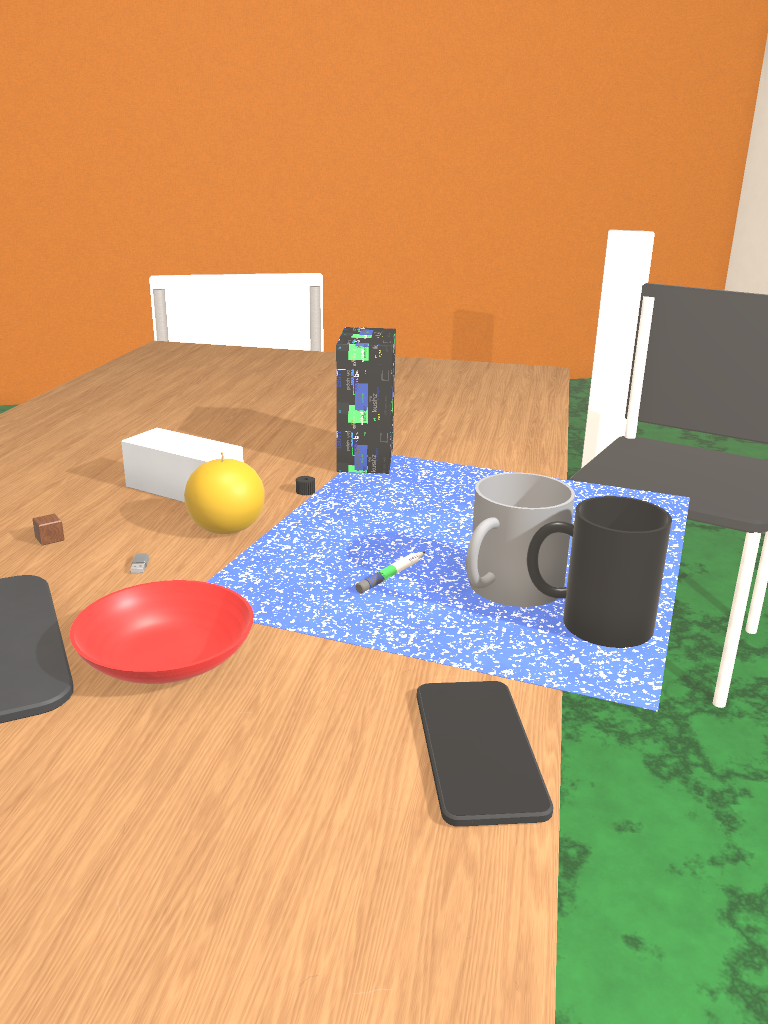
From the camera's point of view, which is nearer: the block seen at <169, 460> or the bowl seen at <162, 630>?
That would be the bowl.
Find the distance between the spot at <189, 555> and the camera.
About 883 millimetres.
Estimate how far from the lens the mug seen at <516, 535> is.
772 millimetres from the camera.
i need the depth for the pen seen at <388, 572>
Estimated at 837 millimetres.
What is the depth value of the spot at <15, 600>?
The camera is 772 millimetres from the spot at <15, 600>.
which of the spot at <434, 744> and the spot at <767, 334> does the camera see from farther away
The spot at <767, 334>, by depth.
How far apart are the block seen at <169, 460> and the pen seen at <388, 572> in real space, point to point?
That's roughly 315 millimetres.
